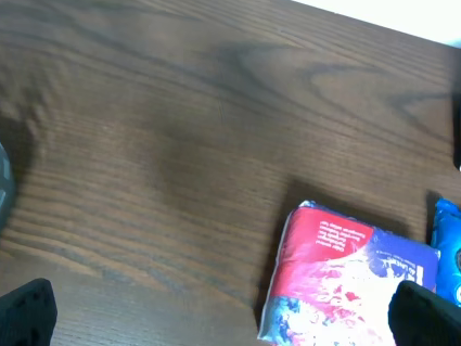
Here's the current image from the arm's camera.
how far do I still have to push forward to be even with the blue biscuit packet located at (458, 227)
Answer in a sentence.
In the pointing direction, the distance still to close between the jaws and the blue biscuit packet located at (458, 227) is 21.1 centimetres.
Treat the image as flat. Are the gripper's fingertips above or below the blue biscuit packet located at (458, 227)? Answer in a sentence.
In the image, the gripper's fingertips are below the blue biscuit packet located at (458, 227).
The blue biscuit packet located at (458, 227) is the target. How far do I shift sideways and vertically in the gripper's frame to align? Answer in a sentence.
Aligning the claw with the blue biscuit packet located at (458, 227) in the gripper frame takes 22.9 centimetres to the right and 12.1 centimetres down.
